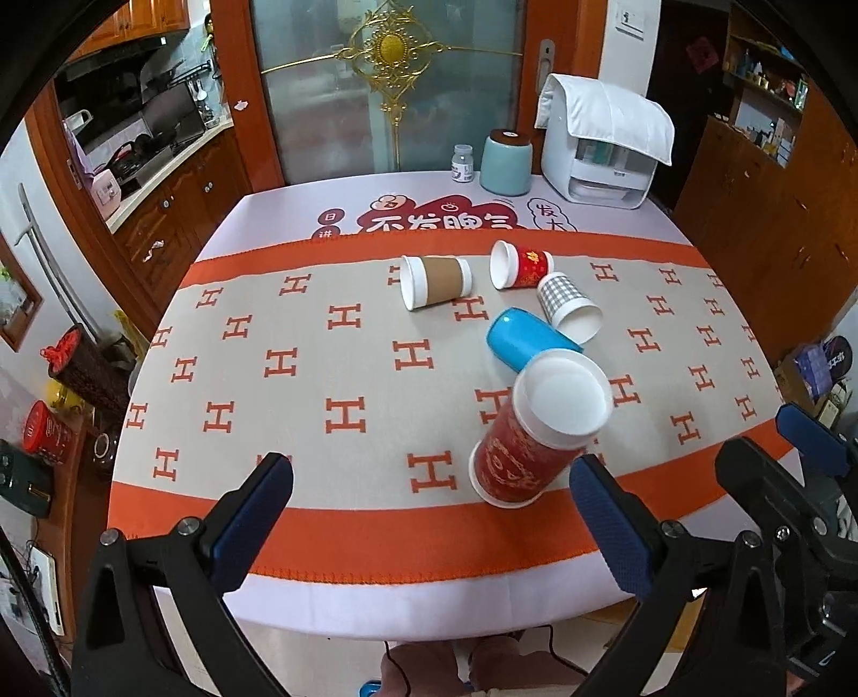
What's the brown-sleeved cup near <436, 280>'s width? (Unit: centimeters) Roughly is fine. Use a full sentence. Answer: To fit around the brown-sleeved cup near <436, 280>, the fingers should spread 7 centimeters.
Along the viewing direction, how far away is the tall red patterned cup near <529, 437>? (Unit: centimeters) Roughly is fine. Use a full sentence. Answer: The tall red patterned cup near <529, 437> appears at a camera distance of 21 centimeters.
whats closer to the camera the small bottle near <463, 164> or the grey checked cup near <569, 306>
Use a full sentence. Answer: Of the small bottle near <463, 164> and the grey checked cup near <569, 306>, nearest the camera position is the grey checked cup.
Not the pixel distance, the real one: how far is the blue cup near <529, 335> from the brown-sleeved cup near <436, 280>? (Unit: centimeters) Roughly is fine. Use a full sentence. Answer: The actual distance between the blue cup near <529, 335> and the brown-sleeved cup near <436, 280> is close to 15 centimeters.
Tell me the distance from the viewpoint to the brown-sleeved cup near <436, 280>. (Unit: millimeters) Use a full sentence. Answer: The distance from the camera to the brown-sleeved cup near <436, 280> is 441 millimeters.
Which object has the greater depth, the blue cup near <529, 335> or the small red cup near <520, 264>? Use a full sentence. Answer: Between the small red cup near <520, 264> and the blue cup near <529, 335>, the one that lies farther from the camera is the small red cup.
